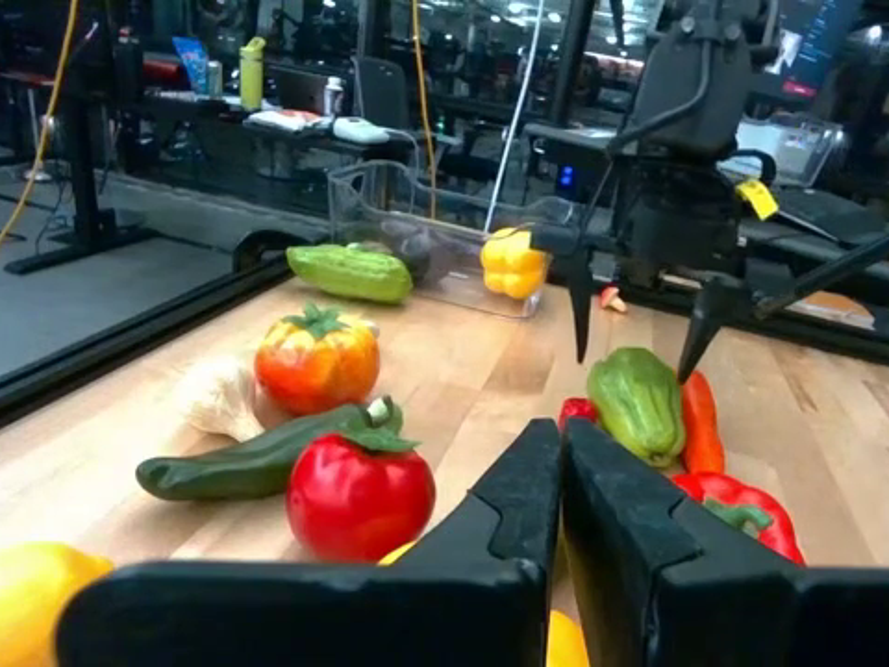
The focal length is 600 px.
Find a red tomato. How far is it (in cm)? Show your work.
Location: (360, 499)
Endpoints: (290, 487), (429, 519)
Size in the image = sqrt((429 - 290)**2 + (519 - 487)**2) = 143 px
Physical size ~ 6.9 cm
Distance from the camera = focal length * physical size / size in the image = 600 * 6.9 / 143 = 29.0 cm
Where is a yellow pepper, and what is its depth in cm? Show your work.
Location: (512, 262)
Endpoints: (506, 294), (522, 231)
Size in the image = sqrt((522 - 506)**2 + (294 - 231)**2) = 65 px
Physical size ~ 6.7 cm
Distance from the camera = focal length * physical size / size in the image = 600 * 6.7 / 65 = 61.8 cm
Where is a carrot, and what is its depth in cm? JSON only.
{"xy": [702, 447], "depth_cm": 42.0}
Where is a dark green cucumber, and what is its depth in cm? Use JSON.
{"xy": [236, 473], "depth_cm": 31.6}
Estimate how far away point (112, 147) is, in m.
3.50
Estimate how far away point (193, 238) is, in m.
3.20
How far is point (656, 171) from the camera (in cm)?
37.1
